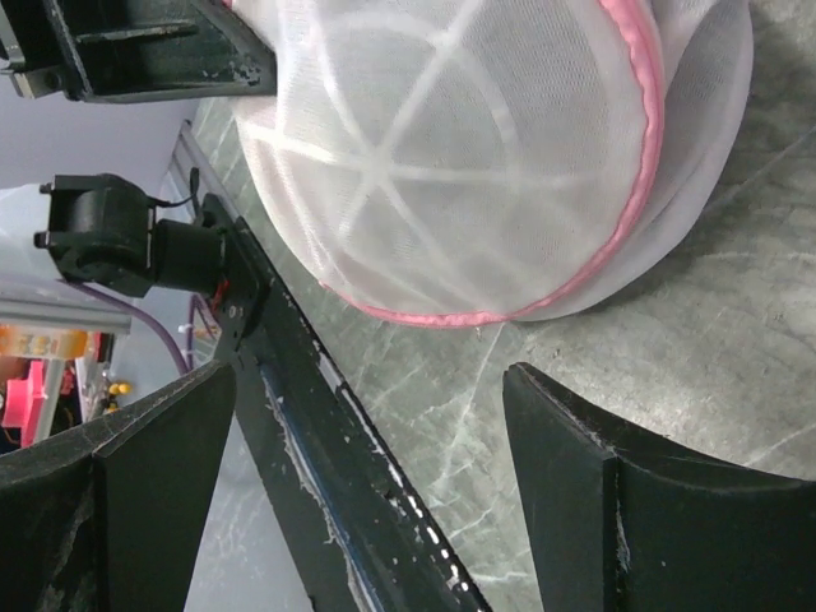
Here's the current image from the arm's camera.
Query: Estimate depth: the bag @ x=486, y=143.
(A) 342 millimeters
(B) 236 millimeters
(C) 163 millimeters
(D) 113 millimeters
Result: C
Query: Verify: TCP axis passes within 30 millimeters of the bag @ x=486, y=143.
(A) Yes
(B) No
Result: B
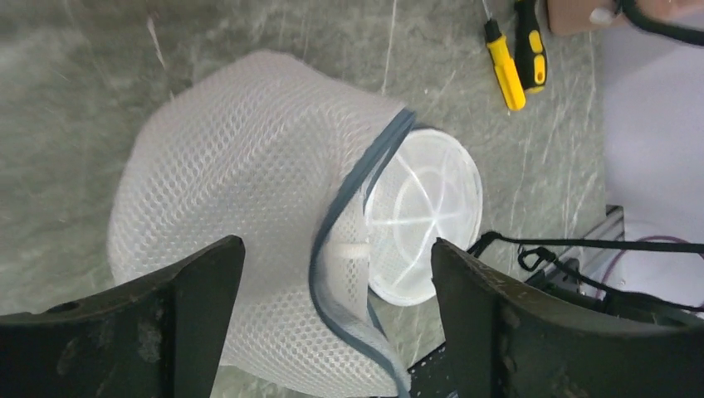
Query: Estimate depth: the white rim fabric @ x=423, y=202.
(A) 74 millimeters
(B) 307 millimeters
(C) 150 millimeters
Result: B
